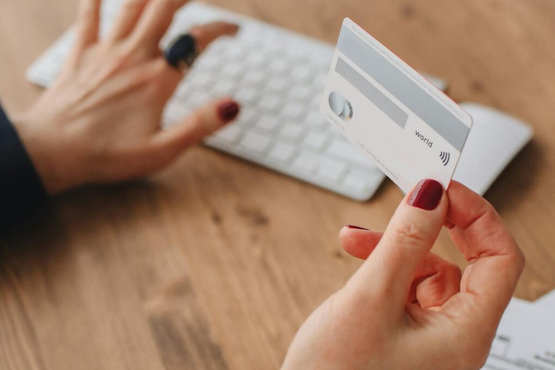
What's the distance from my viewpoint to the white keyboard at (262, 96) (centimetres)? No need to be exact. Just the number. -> 75
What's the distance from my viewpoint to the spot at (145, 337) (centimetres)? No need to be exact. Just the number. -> 63
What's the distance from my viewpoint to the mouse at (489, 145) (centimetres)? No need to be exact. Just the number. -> 70
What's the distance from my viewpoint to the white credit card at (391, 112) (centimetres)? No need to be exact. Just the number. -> 53
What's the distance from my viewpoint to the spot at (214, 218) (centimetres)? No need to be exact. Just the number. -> 69
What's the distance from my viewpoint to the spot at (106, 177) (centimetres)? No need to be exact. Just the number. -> 70
